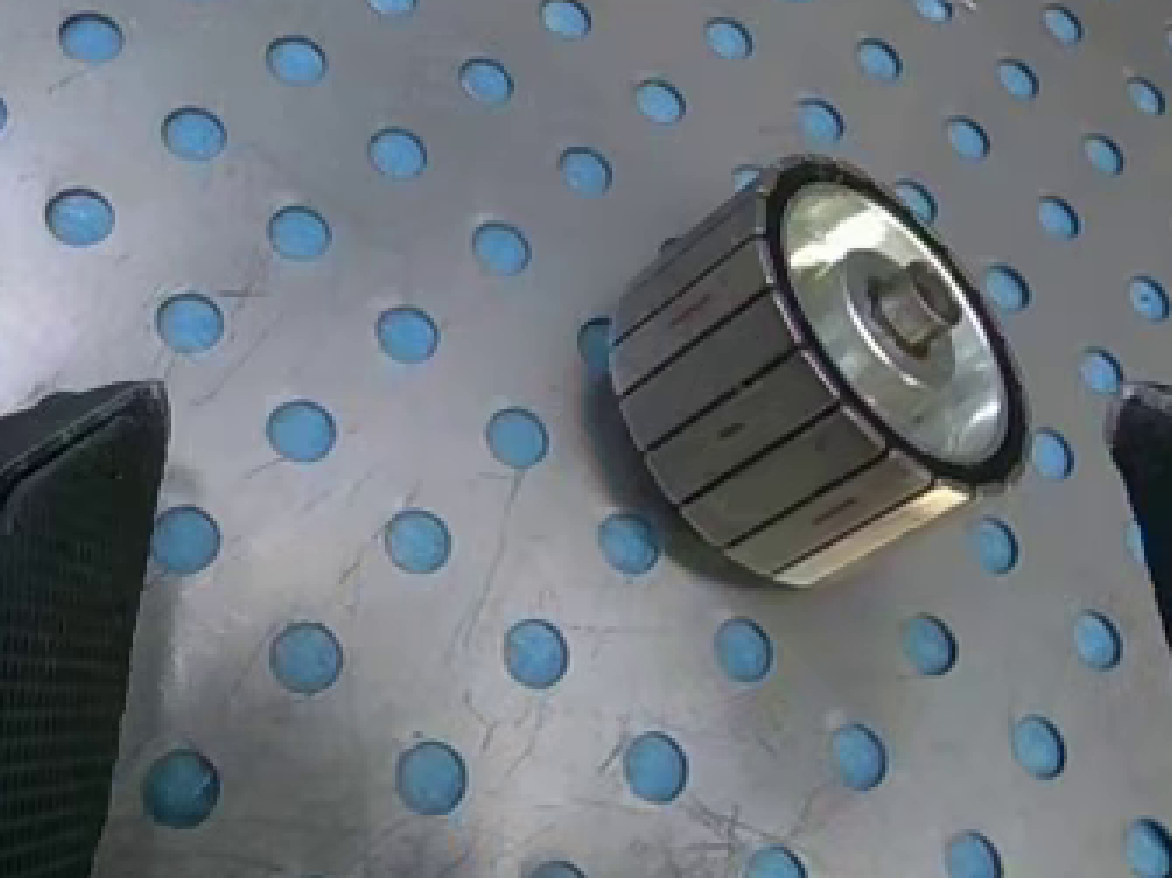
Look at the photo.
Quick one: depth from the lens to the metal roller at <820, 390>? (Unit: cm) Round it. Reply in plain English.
In this image, the depth of the metal roller at <820, 390> is roughly 11 centimeters.
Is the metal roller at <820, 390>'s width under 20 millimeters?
No.
